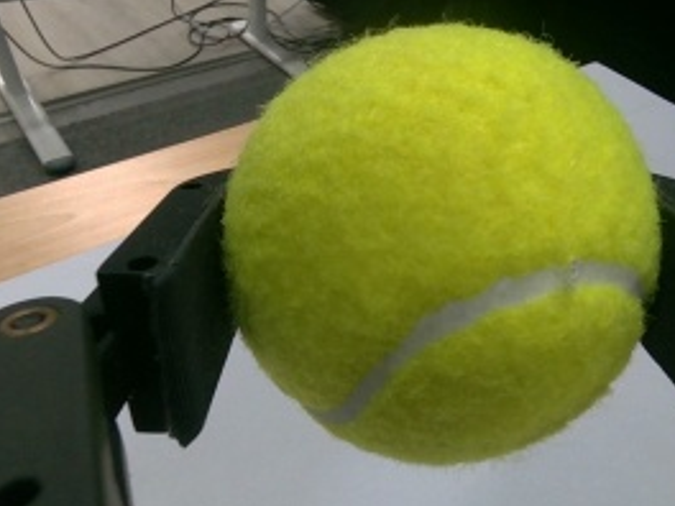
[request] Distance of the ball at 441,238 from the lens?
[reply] 6.8 cm.
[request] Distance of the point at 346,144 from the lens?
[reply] 7.3 cm.
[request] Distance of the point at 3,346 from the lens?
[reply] 7.2 cm.
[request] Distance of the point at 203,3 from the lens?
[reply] 231.6 cm.
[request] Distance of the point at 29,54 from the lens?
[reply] 190.7 cm.
